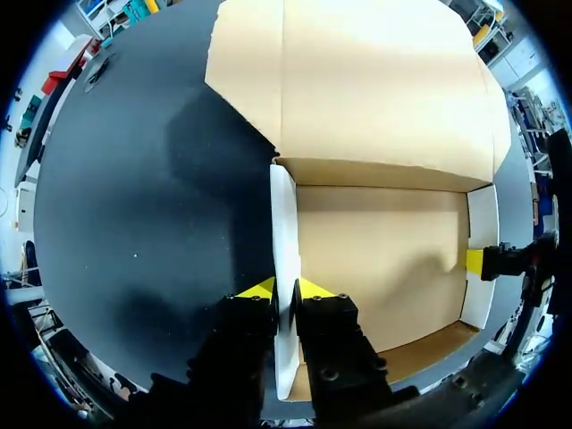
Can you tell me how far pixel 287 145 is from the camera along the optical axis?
0.084 metres

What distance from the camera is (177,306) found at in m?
0.109

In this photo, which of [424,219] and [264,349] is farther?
[424,219]

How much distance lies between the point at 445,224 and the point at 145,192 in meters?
0.253

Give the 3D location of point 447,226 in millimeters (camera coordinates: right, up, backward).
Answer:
(143, -15, -124)

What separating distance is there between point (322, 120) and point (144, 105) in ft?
0.577

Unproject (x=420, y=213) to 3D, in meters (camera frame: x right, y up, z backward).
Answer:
(0.106, -0.003, -0.124)

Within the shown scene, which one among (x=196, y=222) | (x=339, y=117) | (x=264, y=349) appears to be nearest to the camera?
(x=264, y=349)

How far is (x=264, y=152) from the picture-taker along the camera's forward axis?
4.85 inches

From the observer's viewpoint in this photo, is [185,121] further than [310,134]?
Yes

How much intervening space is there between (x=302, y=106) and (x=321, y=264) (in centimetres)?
9.6

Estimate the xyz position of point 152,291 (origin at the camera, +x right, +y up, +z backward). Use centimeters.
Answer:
(-10.5, -6.4, -10.9)

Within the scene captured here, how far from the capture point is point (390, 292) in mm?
121

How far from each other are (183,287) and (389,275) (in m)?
0.150

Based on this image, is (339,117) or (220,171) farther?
(220,171)

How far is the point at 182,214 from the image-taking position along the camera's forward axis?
117 mm

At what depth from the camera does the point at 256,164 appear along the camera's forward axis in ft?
0.401

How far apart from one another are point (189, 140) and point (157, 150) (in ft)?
0.101

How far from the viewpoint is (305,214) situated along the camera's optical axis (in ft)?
0.402

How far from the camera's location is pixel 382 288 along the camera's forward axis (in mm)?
121

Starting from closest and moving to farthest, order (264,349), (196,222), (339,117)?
(264,349)
(339,117)
(196,222)

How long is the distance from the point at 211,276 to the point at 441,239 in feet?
0.614

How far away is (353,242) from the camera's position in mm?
121
